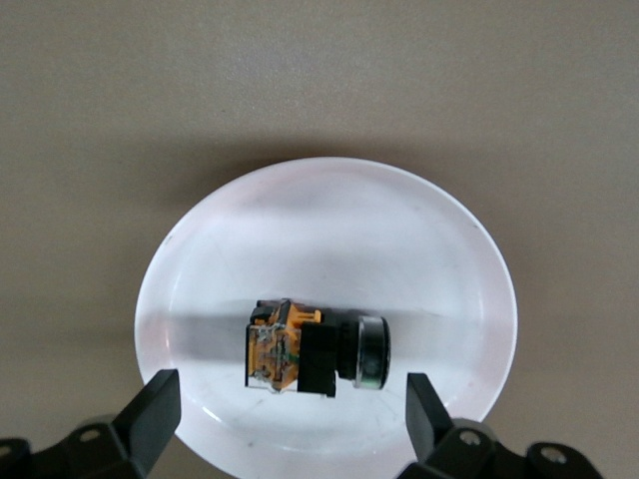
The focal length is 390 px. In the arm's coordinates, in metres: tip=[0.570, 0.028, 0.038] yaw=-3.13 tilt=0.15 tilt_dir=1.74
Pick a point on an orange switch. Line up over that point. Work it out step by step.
Orange switch: pixel (314, 348)
Spot straight below the gripper: (297, 363)
Offset right in the picture ≈ 0.008 m
Offset up in the picture ≈ 0.006 m
Picture right, in the arm's axes = (cos(yaw), sin(yaw)) = (cos(-3.13), sin(-3.13)) = (-1.000, -0.012)
Picture up, in the arm's axes = (-sin(yaw), cos(yaw)) = (0.012, -1.000)
Move = offset right * picture right + offset up * picture up = 0.008 * (-1.000, -0.012) + 0.006 * (0.012, -1.000) = (-0.008, -0.006) m
Target = tip + move = (0.570, 0.028) + (-0.008, -0.006) = (0.562, 0.022) m
Length of the move = sqrt((-0.008)^2 + (-0.006)^2) = 0.010 m
Lined up before moving (within 0.02 m)? 0.010 < 0.02, so yes
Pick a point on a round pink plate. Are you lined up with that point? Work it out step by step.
Round pink plate: pixel (330, 230)
Spot straight below the gripper: (297, 363)
Offset right in the picture ≈ 0.018 m
Offset up in the picture ≈ 0.056 m
Picture right, in the arm's axes = (cos(yaw), sin(yaw)) = (cos(-3.13), sin(-3.13)) = (-1.000, -0.012)
Picture up, in the arm's axes = (-sin(yaw), cos(yaw)) = (0.012, -1.000)
Move = offset right * picture right + offset up * picture up = 0.018 * (-1.000, -0.012) + 0.056 * (0.012, -1.000) = (-0.017, -0.056) m
Target = tip + move = (0.570, 0.028) + (-0.017, -0.056) = (0.553, -0.028) m
Length of the move = sqrt((-0.017)^2 + (-0.056)^2) = 0.059 m
Lined up (within 0.02 m)? 0.059 >= 0.02, so no
